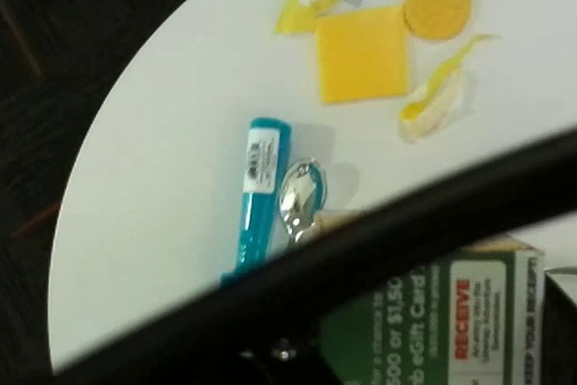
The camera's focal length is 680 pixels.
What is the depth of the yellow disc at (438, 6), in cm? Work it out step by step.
Actual size ≈ 4.7 cm
Edges: (403, 6), (471, 6)
Size in the image = 471 - 403 = 68 px
Depth = focal length × actual size / size in the image = 680 × 4.7 / 68 = 47.0 cm
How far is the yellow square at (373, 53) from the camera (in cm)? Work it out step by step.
Actual size ≈ 6.5 cm
Edges: (317, 59), (406, 50)
Size in the image = √((406 - 317)² + (59 - 50)²) = 89 px
Depth = focal length × actual size / size in the image = 680 × 6.5 / 89 = 49.7 cm
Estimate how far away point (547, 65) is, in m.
0.48
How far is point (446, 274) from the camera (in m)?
0.15
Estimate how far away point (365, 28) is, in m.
0.49
